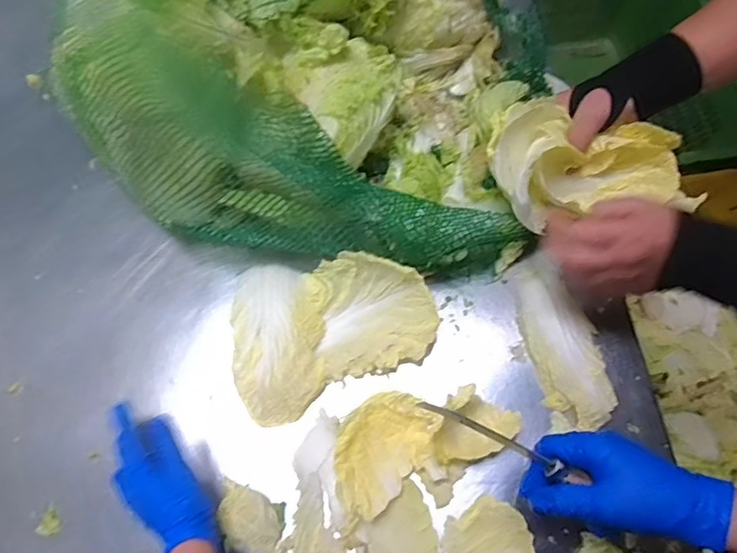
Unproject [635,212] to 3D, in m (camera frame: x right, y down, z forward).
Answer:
(0.236, -0.057, 0.463)

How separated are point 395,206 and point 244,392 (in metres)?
0.251

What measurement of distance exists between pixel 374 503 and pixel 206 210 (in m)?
0.352

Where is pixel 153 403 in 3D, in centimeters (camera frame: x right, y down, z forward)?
(-24.3, 14.3, 59.1)

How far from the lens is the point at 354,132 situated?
591 mm

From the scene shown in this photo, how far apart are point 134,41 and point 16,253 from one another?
36.4 centimetres

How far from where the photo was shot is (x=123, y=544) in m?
0.534

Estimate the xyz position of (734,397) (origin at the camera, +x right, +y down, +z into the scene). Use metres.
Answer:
(0.621, 0.204, 0.888)

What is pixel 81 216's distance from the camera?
692mm

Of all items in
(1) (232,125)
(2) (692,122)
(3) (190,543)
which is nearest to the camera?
(3) (190,543)

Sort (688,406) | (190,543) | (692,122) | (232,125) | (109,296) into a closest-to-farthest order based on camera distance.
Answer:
(190,543) < (232,125) < (109,296) < (688,406) < (692,122)

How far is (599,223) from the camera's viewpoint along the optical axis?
1.516 ft

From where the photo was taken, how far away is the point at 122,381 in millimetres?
599

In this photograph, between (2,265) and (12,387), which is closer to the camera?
(12,387)

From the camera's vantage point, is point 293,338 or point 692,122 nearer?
point 293,338

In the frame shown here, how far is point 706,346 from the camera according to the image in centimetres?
88.8

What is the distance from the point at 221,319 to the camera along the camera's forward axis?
621 millimetres

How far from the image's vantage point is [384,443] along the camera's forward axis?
1.757ft

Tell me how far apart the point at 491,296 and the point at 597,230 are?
0.547 feet

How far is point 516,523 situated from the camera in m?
0.494

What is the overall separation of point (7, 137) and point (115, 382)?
41.7cm

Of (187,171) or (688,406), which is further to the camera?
(688,406)

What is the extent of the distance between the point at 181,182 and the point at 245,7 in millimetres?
208
